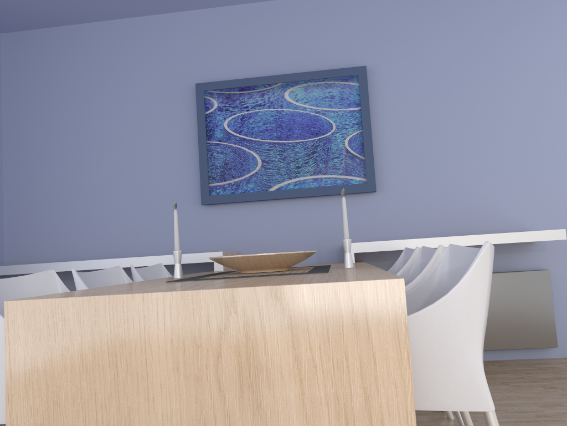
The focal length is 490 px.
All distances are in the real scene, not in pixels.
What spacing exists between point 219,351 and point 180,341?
100mm

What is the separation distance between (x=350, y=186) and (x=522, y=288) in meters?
1.32

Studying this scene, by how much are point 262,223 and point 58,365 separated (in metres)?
2.39

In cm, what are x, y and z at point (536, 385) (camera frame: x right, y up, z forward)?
(138, -94, 267)

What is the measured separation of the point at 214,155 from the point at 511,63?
2205mm

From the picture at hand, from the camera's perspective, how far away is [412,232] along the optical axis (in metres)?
3.43

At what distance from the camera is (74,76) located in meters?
3.83

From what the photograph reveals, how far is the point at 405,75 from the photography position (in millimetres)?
3528

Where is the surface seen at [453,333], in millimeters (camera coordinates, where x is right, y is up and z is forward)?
(439, -312, 1271)

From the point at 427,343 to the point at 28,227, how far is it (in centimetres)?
342

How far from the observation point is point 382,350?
1136mm

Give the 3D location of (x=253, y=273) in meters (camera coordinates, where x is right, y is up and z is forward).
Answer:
(-0.13, -0.26, 2.10)

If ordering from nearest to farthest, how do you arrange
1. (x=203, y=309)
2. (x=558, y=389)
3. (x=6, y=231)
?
(x=203, y=309) → (x=558, y=389) → (x=6, y=231)

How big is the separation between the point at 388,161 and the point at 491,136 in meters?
0.73

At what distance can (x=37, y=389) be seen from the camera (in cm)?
122

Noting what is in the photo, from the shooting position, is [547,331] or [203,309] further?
[547,331]

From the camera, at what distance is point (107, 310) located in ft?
4.00

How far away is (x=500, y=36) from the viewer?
3.47m

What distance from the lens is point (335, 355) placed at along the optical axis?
1.15 meters

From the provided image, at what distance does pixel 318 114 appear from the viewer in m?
3.51

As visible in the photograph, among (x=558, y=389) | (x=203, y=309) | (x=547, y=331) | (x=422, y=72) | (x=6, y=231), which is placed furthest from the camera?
(x=6, y=231)

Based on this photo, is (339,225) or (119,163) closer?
(339,225)

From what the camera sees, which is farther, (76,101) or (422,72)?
(76,101)
